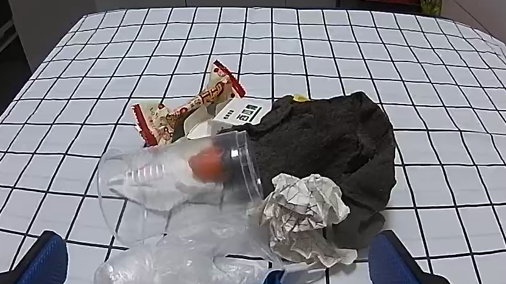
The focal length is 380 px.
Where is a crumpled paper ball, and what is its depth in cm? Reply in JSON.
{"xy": [301, 214], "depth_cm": 22.1}
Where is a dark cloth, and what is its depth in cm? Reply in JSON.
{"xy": [338, 144], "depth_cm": 26.7}
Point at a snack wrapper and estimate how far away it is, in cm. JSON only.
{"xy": [191, 107], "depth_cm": 32.9}
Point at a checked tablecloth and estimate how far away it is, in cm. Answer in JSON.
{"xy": [489, 151], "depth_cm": 30.4}
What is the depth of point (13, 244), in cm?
26.4
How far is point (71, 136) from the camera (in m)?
0.364
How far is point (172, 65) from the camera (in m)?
0.455
